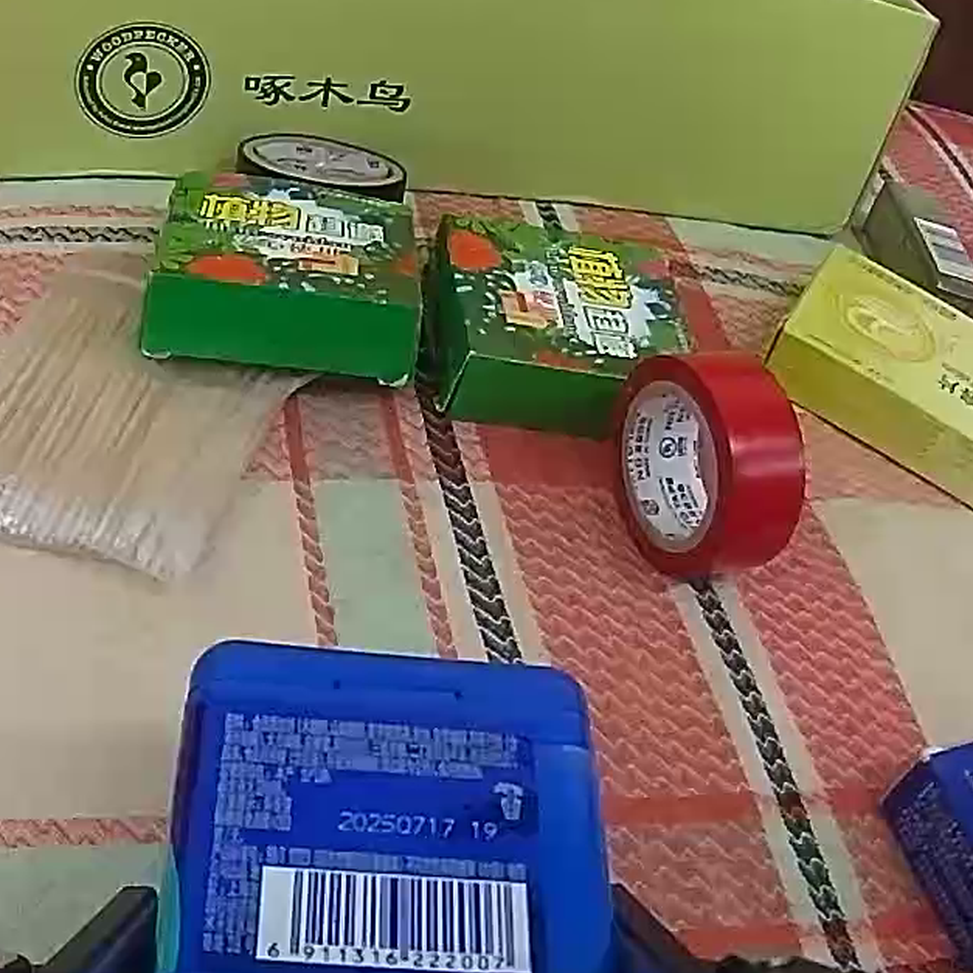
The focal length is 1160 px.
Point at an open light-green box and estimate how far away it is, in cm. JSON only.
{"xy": [438, 30], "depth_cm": 27.8}
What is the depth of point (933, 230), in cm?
33.1
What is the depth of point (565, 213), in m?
0.33
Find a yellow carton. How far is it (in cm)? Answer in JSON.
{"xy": [966, 418], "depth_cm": 27.2}
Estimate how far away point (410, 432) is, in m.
0.26
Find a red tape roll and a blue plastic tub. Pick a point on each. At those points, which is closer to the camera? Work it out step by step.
Red tape roll: at (709, 464), depth ≈ 21.9 cm
Blue plastic tub: at (376, 899), depth ≈ 12.5 cm
Depths: 12.5 < 21.9
Closer: blue plastic tub
